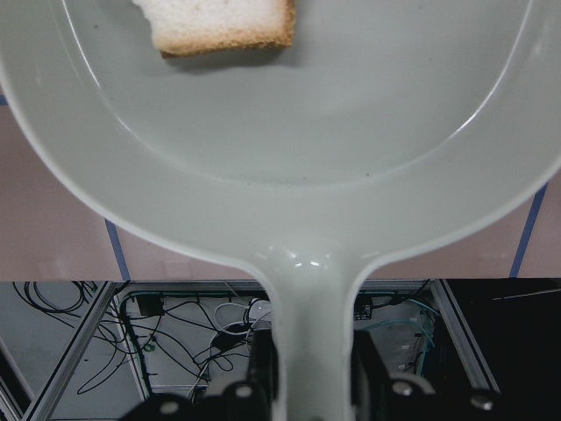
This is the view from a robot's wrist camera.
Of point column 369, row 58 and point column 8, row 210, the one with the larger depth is point column 8, row 210.
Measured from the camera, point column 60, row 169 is 14 cm away.
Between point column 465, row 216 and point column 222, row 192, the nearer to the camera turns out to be point column 465, row 216.
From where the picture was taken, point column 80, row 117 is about 16 cm away.
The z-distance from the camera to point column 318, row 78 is 19 cm.
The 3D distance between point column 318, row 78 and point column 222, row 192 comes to 7 cm.
